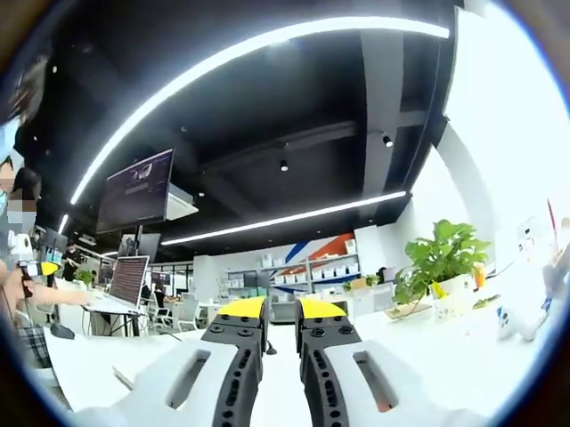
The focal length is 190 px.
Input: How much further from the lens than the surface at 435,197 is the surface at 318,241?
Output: around 2.83 m
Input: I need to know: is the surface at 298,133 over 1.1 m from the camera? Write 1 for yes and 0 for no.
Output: 1
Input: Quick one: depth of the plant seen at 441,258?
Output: around 0.49 m
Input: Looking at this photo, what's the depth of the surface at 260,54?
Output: around 1.48 m
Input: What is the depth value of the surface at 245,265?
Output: around 5.67 m
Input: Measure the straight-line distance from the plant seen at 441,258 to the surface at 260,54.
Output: around 2.28 m
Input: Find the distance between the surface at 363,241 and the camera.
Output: around 4.83 m
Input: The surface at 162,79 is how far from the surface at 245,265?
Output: around 5.33 m
